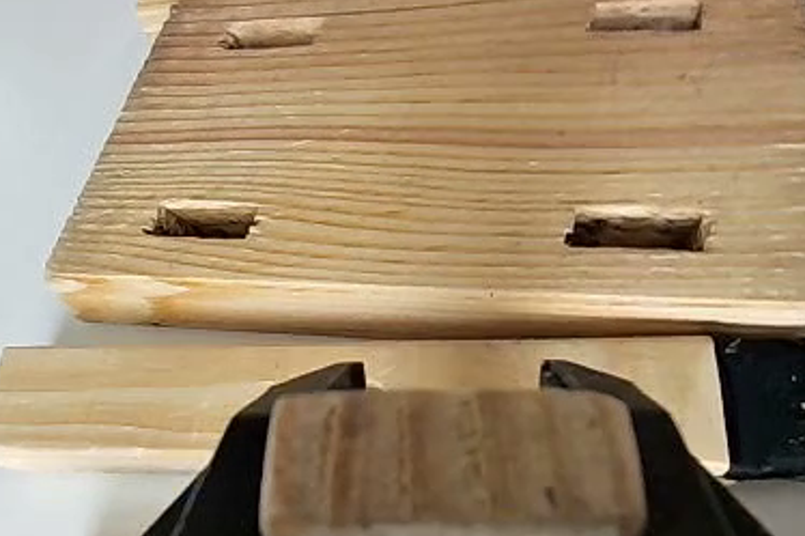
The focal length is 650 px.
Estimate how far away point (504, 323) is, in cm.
17.1
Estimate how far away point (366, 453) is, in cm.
6.1
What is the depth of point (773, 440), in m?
0.150
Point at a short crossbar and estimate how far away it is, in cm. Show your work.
Position in the image: (453, 466)
Edges: (261, 532), (642, 532)
Span in the image = 642 − 261 = 381 px
True span ≈ 3.5 cm
Depth = focal length × true span ÷ span in the image = 650 × 3.5 ÷ 381 = 6.0 cm
